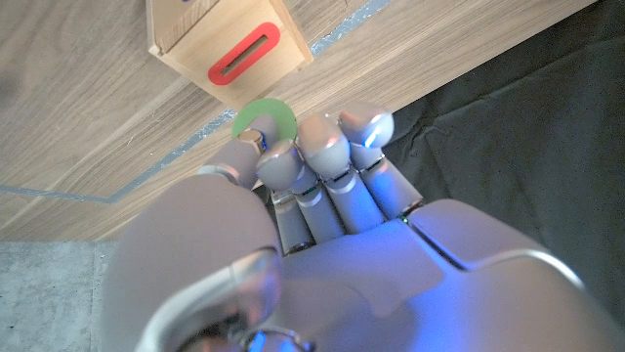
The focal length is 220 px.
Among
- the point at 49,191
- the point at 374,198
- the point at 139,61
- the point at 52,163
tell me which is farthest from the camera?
the point at 49,191

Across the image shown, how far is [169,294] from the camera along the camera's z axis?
0.041m

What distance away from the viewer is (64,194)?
1.194ft

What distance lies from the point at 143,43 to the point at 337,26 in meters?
0.212

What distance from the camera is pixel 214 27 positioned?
0.463 feet

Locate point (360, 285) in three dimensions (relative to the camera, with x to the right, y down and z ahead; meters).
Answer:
(0.015, 0.027, 0.063)

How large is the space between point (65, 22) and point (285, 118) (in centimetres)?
21.7

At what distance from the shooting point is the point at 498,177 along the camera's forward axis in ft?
1.349

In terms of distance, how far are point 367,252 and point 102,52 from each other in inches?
11.45

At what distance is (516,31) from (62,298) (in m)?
1.030

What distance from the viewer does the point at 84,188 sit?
1.203ft

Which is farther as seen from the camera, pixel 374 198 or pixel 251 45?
pixel 251 45

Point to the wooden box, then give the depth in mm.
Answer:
(227, 39), 149 mm

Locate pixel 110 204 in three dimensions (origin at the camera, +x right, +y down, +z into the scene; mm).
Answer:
(-393, 42, 434)

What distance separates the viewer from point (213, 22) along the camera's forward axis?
0.138 metres

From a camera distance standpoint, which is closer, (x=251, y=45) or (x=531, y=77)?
(x=251, y=45)

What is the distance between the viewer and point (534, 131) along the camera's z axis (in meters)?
0.402

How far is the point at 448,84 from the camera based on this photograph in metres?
0.471
